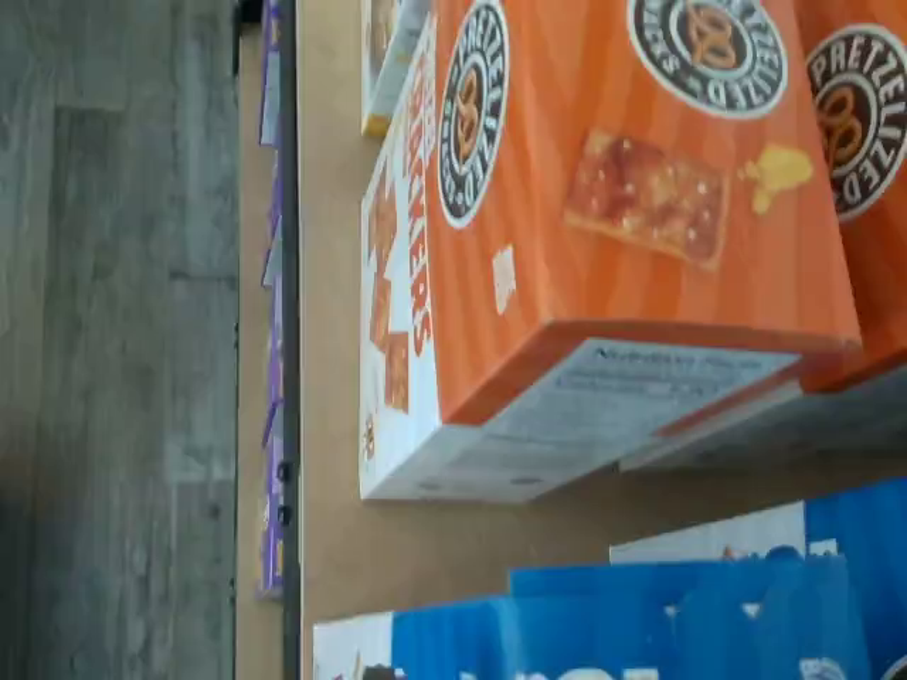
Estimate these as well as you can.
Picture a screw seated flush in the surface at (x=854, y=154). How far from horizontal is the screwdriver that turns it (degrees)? 4°
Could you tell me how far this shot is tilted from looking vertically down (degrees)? 25°
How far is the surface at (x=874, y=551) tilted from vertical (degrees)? 5°
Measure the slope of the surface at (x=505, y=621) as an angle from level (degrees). 82°
